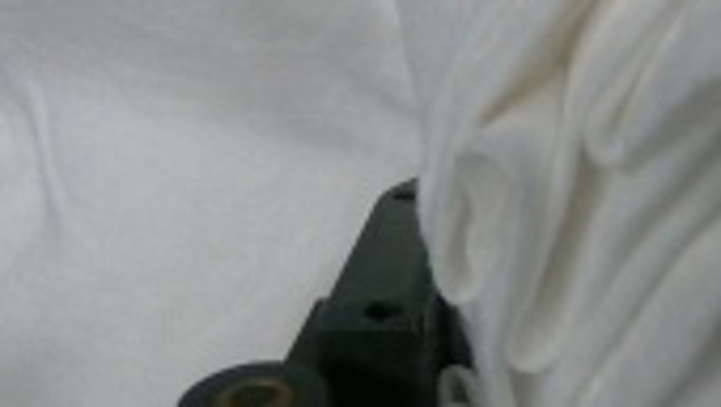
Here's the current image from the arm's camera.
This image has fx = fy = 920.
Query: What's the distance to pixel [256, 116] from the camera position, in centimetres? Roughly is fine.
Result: It's roughly 13 centimetres from the lens.
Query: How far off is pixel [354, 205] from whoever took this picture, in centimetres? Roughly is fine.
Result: Roughly 12 centimetres from the viewpoint.
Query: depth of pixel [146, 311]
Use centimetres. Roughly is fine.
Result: Looks like 13 centimetres.
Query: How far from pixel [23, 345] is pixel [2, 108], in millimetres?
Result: Just about 45 millimetres.
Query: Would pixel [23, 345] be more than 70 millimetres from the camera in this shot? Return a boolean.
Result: True
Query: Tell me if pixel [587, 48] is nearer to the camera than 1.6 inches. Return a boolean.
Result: False
